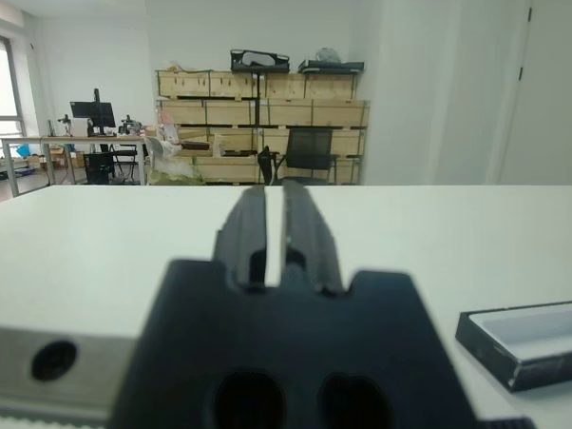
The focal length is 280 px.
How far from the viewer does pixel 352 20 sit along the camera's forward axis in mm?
2896

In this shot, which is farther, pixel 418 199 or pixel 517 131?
pixel 517 131

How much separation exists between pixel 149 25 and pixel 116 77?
892mm

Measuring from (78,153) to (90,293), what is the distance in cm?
367.9

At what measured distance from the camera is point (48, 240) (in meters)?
0.376

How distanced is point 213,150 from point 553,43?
116.07 inches

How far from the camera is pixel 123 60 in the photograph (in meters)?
3.295

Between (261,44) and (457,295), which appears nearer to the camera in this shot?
(457,295)

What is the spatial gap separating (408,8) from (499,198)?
256.7 centimetres

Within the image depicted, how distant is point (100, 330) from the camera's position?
20.7 centimetres

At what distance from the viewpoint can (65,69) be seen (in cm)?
334.0

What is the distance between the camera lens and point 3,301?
0.775 ft

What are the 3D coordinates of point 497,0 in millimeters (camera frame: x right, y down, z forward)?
(1798, -1819, 2388)

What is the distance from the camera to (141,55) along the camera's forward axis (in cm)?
327.8

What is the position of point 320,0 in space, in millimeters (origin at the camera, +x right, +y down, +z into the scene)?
(349, -2163, 2836)

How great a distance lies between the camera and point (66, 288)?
0.853 ft

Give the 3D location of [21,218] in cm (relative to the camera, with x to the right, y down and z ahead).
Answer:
(-46.4, 0.7, 46.3)

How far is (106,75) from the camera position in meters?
3.333

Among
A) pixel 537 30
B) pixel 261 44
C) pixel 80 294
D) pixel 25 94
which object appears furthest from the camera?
pixel 25 94

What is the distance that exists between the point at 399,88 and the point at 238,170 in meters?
1.704

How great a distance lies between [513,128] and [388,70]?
122.6 centimetres

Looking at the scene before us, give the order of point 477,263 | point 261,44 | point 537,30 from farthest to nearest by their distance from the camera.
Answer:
point 261,44, point 537,30, point 477,263
